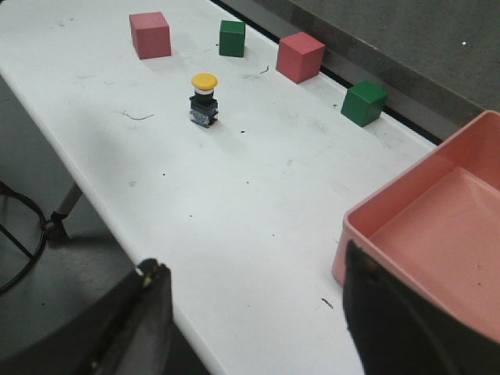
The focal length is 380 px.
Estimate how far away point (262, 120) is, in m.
0.631
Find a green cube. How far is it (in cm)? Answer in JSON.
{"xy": [365, 99], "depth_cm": 60.9}
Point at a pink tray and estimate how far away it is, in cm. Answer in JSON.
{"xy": [430, 226], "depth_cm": 50.4}
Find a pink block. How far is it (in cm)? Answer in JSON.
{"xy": [150, 27], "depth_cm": 68.4}
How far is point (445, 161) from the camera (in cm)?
51.6
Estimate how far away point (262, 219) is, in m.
0.496
